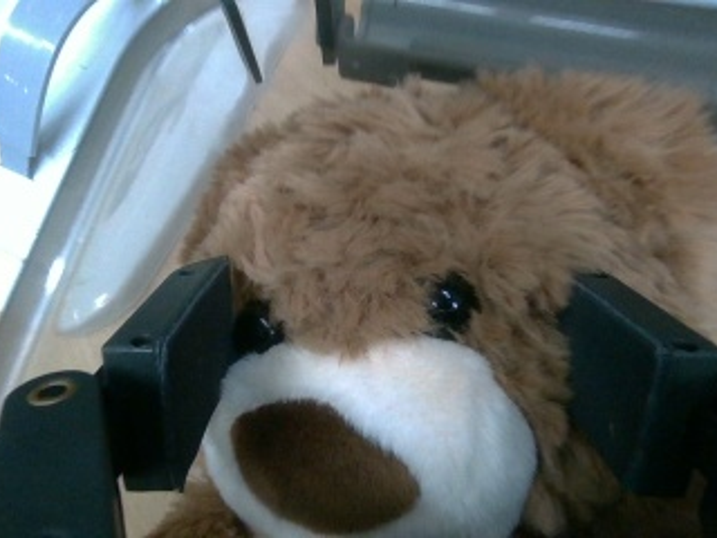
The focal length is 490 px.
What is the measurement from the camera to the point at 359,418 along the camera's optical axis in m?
0.074

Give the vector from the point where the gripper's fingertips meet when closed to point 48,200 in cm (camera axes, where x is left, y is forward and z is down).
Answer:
(15.3, 11.5, -3.9)

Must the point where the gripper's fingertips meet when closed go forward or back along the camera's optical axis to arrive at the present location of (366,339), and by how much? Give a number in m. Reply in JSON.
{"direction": "back", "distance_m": 0.033}

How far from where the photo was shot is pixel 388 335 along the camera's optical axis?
7.9 centimetres

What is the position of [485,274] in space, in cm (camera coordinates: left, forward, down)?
(-2.1, 8.3, 0.1)

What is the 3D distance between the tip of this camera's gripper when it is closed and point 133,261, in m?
0.150

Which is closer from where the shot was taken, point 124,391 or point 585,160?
point 124,391

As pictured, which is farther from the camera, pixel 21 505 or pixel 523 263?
pixel 523 263

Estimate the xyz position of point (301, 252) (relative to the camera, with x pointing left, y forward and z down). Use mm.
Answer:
(10, 86, -3)

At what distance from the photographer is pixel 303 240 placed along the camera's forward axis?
8.7 centimetres

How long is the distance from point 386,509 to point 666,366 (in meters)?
0.042

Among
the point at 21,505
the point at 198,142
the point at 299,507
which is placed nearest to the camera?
the point at 21,505

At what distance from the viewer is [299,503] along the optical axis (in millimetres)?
72

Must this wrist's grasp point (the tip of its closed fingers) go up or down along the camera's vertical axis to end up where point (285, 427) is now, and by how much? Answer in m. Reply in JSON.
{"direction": "down", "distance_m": 0.019}

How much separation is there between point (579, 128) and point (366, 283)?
0.157 ft

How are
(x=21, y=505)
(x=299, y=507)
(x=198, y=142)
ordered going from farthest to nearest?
(x=198, y=142)
(x=299, y=507)
(x=21, y=505)

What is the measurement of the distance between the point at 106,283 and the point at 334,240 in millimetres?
171

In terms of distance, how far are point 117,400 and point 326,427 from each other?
1.19 inches

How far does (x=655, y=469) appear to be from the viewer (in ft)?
0.228

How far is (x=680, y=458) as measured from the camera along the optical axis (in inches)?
2.72

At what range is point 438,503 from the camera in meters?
0.069

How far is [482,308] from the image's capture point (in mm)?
82

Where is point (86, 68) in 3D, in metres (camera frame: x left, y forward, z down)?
(0.143, 0.247, -0.105)

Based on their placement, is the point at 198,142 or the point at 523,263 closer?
the point at 523,263

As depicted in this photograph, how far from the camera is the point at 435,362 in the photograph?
0.077 meters

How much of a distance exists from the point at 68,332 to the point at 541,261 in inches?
8.09
